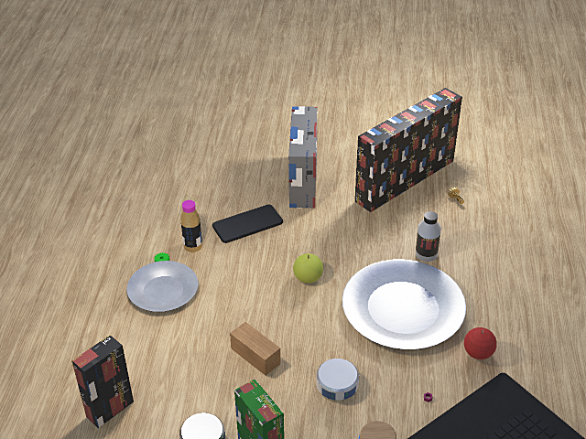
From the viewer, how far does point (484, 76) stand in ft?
8.823

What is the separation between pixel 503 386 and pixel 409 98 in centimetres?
104.0

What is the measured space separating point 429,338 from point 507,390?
0.631 feet

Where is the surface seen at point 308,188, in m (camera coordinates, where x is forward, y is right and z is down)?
(2.209, 0.036, -0.074)

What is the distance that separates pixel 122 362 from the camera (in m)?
1.725

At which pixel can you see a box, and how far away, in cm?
(303, 157), 214.7 cm

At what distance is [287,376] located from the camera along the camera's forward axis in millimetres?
1859

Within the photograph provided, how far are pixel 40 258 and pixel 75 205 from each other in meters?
0.194

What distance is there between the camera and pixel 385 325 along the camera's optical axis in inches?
77.01

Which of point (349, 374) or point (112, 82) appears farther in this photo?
point (112, 82)

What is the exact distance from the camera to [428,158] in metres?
2.294

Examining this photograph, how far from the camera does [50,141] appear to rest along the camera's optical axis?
2.464 m

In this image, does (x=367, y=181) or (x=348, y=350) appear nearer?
(x=348, y=350)

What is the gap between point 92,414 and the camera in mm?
1750

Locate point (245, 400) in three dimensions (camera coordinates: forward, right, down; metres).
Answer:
(1.595, -0.082, 0.315)

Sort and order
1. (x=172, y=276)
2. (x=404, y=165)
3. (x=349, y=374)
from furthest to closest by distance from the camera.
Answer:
(x=404, y=165)
(x=172, y=276)
(x=349, y=374)

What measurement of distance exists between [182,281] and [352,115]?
2.519 feet

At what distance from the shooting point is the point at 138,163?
94.08 inches
